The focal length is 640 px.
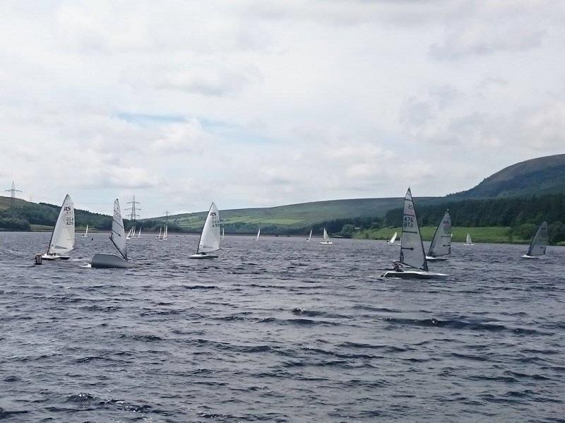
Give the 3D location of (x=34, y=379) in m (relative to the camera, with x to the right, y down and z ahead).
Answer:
(-10.42, 7.07, 26.89)

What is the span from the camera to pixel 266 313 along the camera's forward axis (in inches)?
1838

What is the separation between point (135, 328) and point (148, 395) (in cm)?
1410

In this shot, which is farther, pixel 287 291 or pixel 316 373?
pixel 287 291

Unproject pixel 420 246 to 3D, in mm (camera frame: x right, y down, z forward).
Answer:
(15936, 4076, 73750)

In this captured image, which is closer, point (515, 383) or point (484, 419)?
point (484, 419)

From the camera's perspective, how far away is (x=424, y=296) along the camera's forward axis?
59531 mm

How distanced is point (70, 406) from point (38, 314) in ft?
73.3

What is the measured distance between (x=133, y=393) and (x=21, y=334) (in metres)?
14.3

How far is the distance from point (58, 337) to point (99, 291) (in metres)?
24.1

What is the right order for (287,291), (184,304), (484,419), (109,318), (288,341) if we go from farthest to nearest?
1. (287,291)
2. (184,304)
3. (109,318)
4. (288,341)
5. (484,419)

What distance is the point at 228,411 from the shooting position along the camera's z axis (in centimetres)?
2353

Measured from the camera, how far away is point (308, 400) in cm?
2505

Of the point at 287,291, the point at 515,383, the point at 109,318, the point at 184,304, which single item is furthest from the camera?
the point at 287,291

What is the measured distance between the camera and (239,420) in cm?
2253

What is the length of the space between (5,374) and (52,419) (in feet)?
21.9

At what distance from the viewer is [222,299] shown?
2165 inches

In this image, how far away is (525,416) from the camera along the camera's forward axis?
23.6m

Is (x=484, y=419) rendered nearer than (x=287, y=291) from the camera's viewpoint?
Yes

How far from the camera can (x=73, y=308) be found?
47.5 m

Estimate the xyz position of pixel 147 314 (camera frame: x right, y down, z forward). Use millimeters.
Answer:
(-9481, 7267, 45031)

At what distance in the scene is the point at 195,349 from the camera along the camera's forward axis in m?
33.5

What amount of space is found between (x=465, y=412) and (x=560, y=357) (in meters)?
12.1
